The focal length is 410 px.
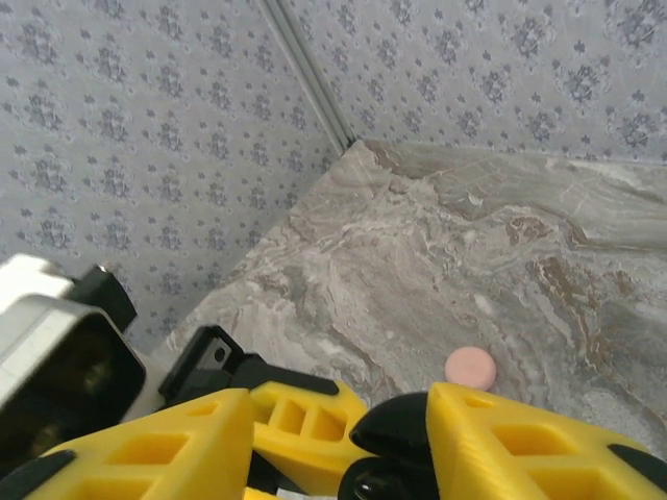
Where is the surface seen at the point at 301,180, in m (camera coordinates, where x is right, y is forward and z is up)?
(-0.071, 0.877, 0.150)

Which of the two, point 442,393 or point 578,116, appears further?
point 578,116

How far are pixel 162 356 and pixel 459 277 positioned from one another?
19.11 inches

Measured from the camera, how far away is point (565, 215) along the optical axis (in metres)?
0.49

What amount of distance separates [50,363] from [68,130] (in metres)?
0.62

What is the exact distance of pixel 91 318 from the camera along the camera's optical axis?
105mm

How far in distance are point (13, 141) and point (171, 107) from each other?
0.734ft

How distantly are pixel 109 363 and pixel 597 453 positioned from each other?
0.382 feet

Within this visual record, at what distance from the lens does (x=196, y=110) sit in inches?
27.35

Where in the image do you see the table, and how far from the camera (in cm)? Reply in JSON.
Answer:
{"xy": [438, 240], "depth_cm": 56.2}

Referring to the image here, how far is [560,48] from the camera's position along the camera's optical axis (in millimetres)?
477

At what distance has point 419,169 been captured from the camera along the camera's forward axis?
692 millimetres

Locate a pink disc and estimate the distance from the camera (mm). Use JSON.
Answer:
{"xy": [469, 365], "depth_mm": 404}

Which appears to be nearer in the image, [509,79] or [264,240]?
[509,79]

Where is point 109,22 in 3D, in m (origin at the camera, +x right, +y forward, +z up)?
(-0.326, 0.583, 0.330)

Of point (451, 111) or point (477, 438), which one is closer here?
point (477, 438)

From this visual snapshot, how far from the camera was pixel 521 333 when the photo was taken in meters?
0.42

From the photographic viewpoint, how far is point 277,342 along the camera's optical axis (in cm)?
56.8

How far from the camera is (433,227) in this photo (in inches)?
22.92
